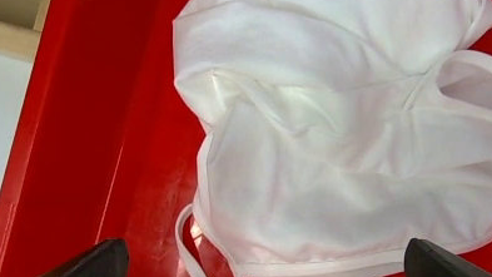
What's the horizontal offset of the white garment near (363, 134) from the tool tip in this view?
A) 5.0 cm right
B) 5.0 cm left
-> A) 5.0 cm right
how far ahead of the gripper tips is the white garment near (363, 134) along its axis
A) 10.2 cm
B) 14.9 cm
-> A) 10.2 cm
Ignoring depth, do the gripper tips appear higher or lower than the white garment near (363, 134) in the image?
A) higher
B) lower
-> B) lower
